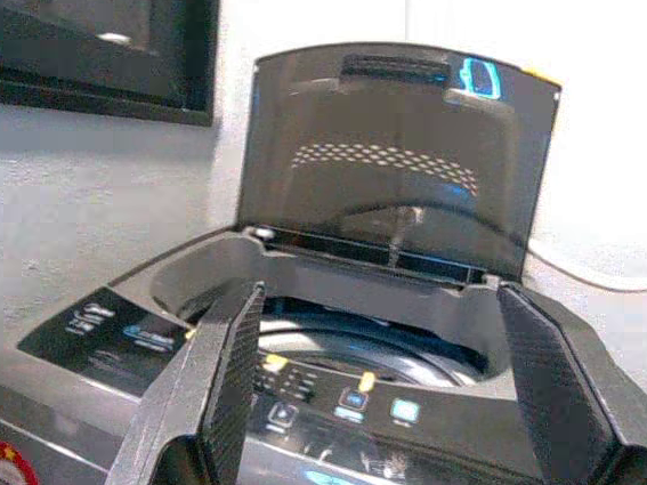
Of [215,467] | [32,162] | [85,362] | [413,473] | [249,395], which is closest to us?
[215,467]

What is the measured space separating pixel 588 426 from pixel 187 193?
83.1 centimetres

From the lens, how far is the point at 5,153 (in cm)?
50.7

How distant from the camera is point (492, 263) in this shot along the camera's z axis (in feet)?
1.949

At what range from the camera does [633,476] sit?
6.6 centimetres

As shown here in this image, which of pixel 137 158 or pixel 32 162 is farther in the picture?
pixel 137 158

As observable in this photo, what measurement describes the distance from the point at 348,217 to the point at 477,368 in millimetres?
256

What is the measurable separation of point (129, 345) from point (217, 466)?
1.064ft

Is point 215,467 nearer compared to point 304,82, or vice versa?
point 215,467

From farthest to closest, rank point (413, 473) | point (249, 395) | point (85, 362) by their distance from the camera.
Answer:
point (85, 362), point (413, 473), point (249, 395)

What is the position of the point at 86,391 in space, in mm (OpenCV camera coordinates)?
(-160, 101, 315)

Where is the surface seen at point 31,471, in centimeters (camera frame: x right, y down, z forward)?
(-20.8, 16.3, 33.5)

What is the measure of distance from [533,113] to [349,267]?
30.3cm

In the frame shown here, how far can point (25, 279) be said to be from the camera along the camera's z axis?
561 mm

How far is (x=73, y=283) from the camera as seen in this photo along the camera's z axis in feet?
2.088

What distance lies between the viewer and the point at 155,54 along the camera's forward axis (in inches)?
29.16

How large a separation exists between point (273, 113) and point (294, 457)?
49.9 cm

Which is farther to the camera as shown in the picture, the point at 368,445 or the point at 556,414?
the point at 368,445

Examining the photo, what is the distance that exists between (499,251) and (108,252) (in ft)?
1.841

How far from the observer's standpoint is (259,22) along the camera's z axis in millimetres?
794

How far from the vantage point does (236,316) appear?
92 millimetres

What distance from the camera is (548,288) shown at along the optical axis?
0.687m

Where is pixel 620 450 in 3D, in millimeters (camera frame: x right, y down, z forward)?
(43, 30, 66)
